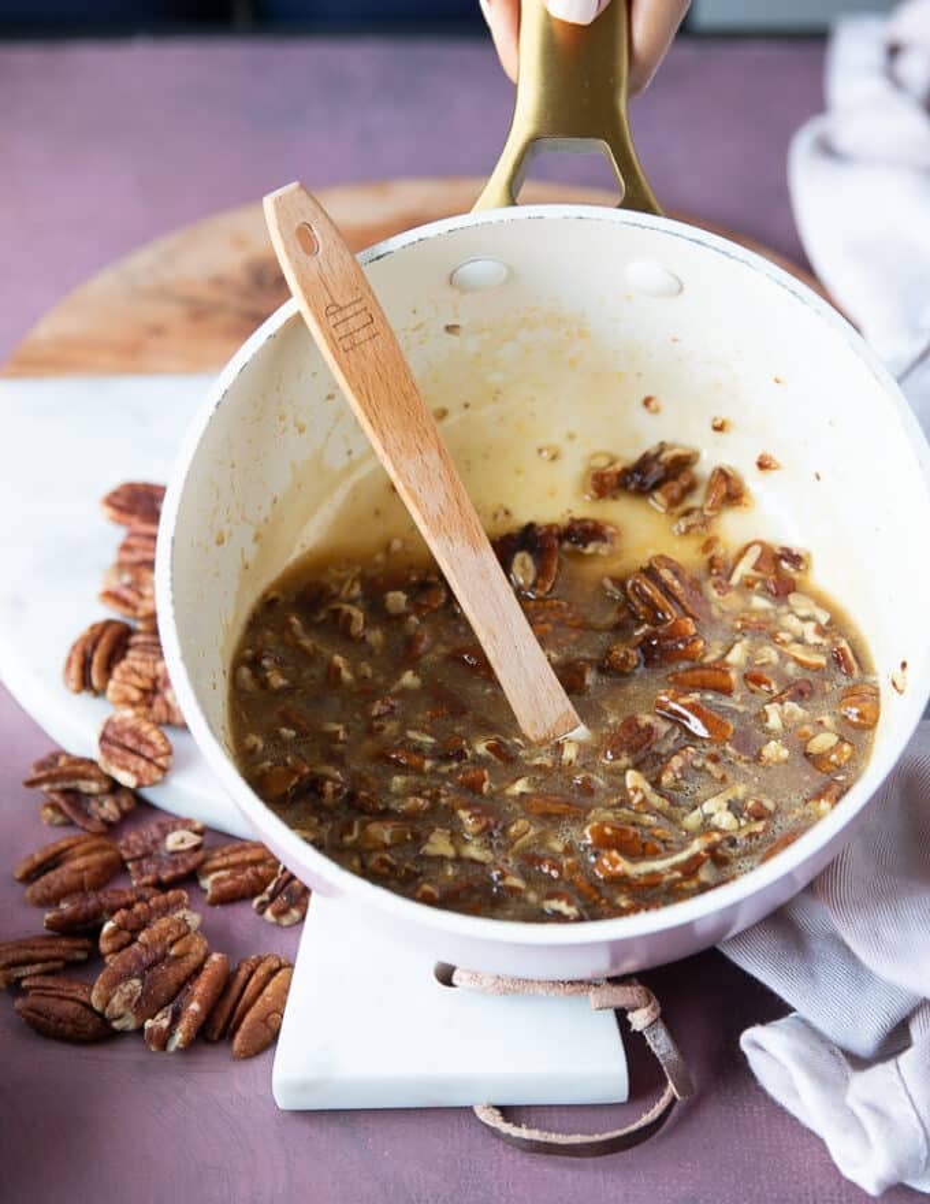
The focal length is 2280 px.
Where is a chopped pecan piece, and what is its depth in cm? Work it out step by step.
Location: (658, 865)
Edge pixels: (596, 874), (721, 839)
Size in the image = √((721 - 596)² + (874 - 839)²) = 130 px
Real size ≈ 3.6 cm
Depth = focal length · real size / size in the image = 2280 · 3.6 / 130 = 63.1 cm
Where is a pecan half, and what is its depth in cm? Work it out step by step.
Location: (148, 973)
Edge pixels: (104, 1015), (190, 931)
Size in the image = √((190 - 104)² + (1015 - 931)²) = 120 px
Real size ≈ 3.5 cm
Depth = focal length · real size / size in the image = 2280 · 3.5 / 120 = 66.5 cm
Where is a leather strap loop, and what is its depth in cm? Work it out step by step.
Location: (638, 1021)
Edge pixels: (457, 969), (659, 1128)
Size in the image = √((659 - 457)² + (1128 - 969)²) = 257 px
Real size ≈ 7.1 cm
Depth = focal length · real size / size in the image = 2280 · 7.1 / 257 = 63.0 cm
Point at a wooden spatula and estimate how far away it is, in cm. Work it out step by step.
Location: (412, 450)
Edge pixels: (281, 192), (555, 738)
Size in the image = √((555 - 281)² + (738 - 192)²) = 611 px
Real size ≈ 17.6 cm
Depth = focal length · real size / size in the image = 2280 · 17.6 / 611 = 65.7 cm
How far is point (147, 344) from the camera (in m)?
0.860
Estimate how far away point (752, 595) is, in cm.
71.2
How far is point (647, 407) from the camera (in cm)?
75.5
